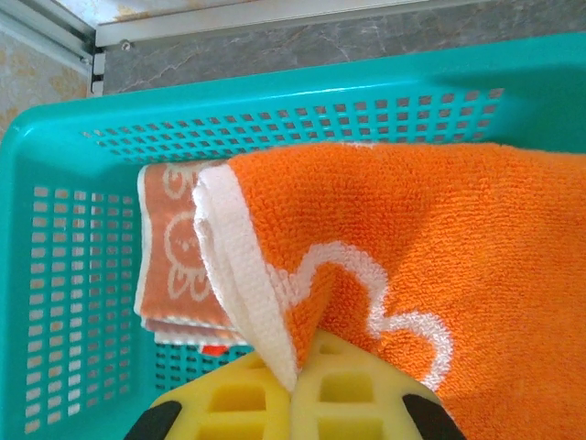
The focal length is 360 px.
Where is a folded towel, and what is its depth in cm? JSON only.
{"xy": [179, 256], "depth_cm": 27.1}
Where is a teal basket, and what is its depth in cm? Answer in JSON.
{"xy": [55, 183], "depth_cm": 25.5}
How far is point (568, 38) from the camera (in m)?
0.148
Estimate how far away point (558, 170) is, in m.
0.112
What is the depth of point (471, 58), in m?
0.156
